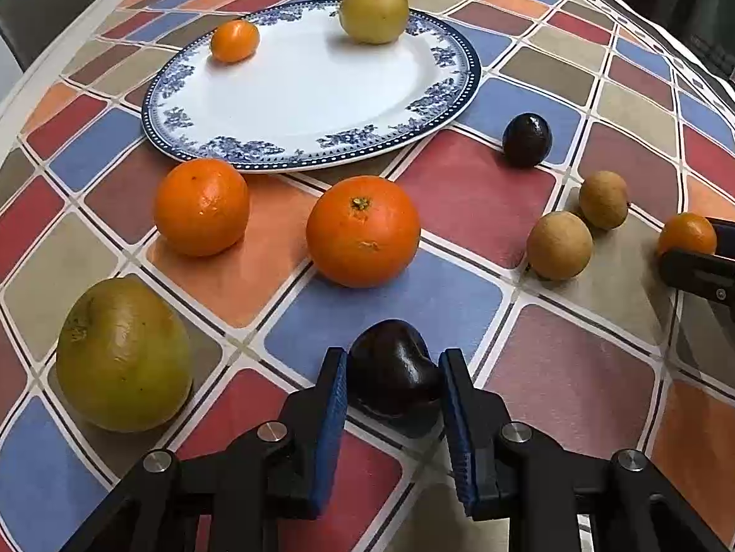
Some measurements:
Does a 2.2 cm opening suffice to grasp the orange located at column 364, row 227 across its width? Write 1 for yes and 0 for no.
0
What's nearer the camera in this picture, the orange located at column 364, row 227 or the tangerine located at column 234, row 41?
Weighing the orange located at column 364, row 227 against the tangerine located at column 234, row 41 for camera distance, the nearer is the orange.
